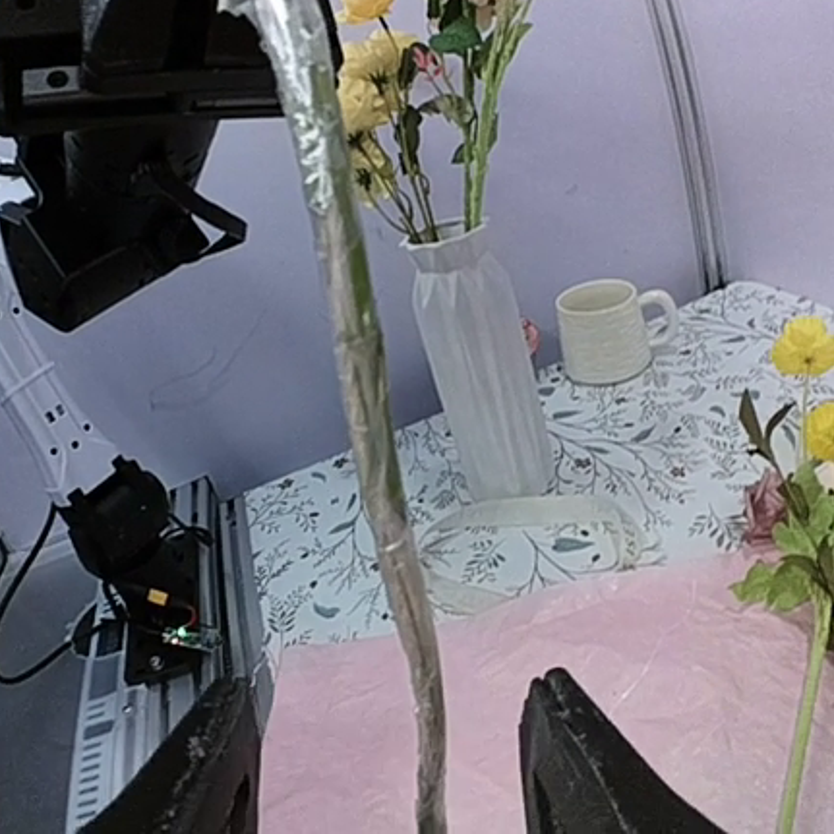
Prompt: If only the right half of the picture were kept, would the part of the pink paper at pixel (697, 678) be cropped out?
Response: no

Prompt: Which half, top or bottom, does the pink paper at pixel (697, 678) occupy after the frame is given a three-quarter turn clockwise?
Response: top

